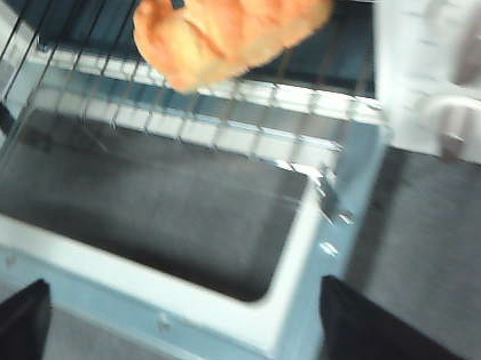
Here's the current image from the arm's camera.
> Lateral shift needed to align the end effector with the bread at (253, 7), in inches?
right by 1.4 inches
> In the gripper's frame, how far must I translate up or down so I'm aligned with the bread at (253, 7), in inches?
up by 2.2 inches
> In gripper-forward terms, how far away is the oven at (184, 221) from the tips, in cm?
about 22.0 centimeters
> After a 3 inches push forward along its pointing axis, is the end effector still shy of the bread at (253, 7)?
yes
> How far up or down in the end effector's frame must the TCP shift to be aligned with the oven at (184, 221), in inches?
down by 3.6 inches
